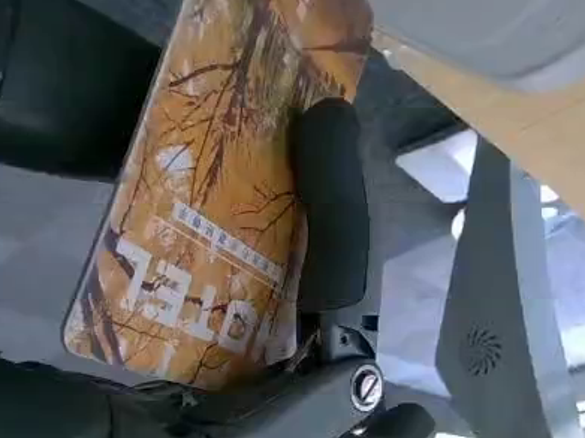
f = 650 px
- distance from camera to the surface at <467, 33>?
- 5.9 inches
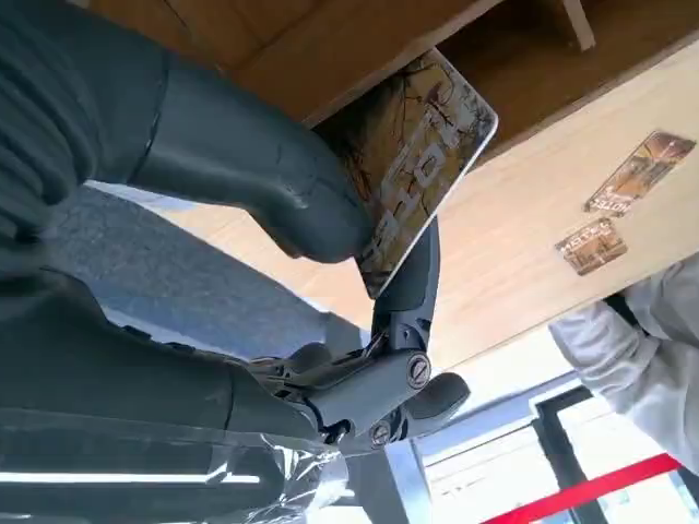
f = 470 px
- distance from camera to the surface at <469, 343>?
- 22.7 inches
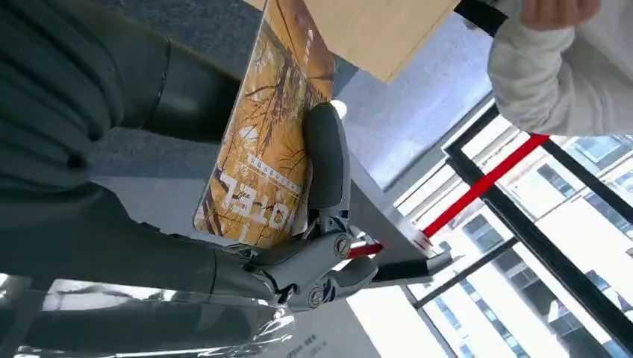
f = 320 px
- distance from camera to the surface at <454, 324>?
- 143.7 inches
